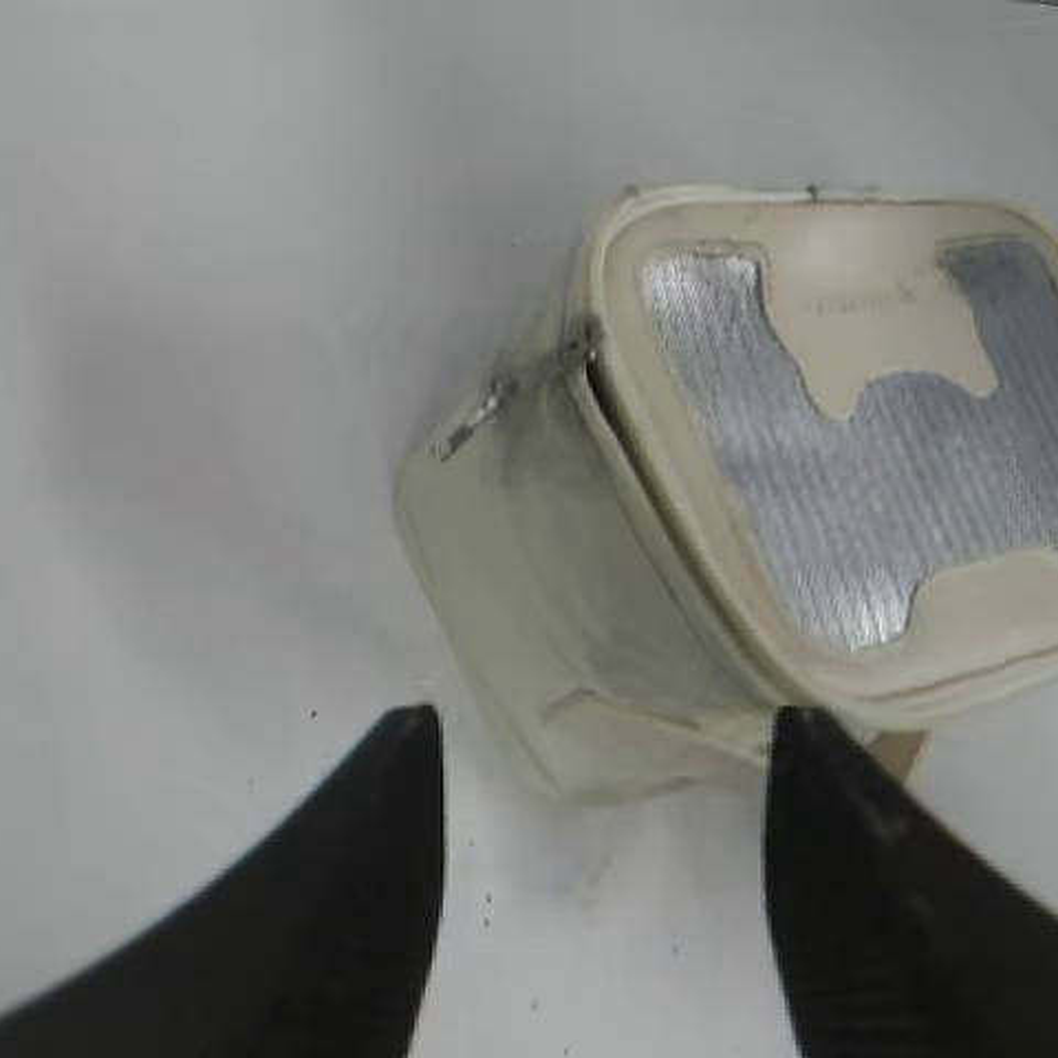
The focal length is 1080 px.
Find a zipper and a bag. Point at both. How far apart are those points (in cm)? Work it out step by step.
Zipper: at (516, 391), depth ≈ 27.7 cm
Bag: at (541, 574), depth ≈ 29.3 cm
Offset in the image plane ≈ 4.8 cm
Depth offset = 29.3 - 27.7 = 1.6 cm
Distance = sqrt(offset in the image plane^2 + depth offset^2) = sqrt(4.8^2 + 1.6^2) = 5.1 cm
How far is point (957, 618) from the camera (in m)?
0.279
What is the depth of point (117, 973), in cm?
7.0
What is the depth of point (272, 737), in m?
0.321
